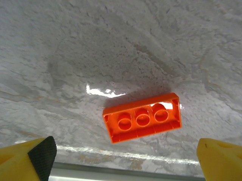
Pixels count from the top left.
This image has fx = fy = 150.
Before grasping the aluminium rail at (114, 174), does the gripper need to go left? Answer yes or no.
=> Yes.
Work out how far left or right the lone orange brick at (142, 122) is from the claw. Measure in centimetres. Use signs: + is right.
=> +1.5
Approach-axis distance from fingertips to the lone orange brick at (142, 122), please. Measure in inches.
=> 1.5
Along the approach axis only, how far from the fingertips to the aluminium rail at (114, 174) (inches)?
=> 1.6
